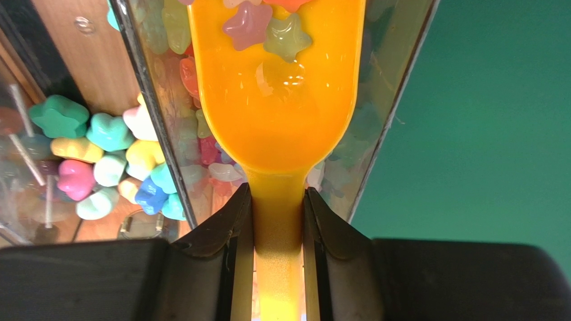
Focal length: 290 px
**What is the depth value of the yellow scoop at <281, 99>?**
about 10.5 cm

**What's the range from the camera to the spot at pixel <295, 95>?**
about 10.5 cm

**Report the depth value at the spot at pixel <558, 60>.**
about 16.2 cm

**The spot at pixel <558, 60> and the yellow scoop at <281, 99>: distance?**
about 16.6 cm

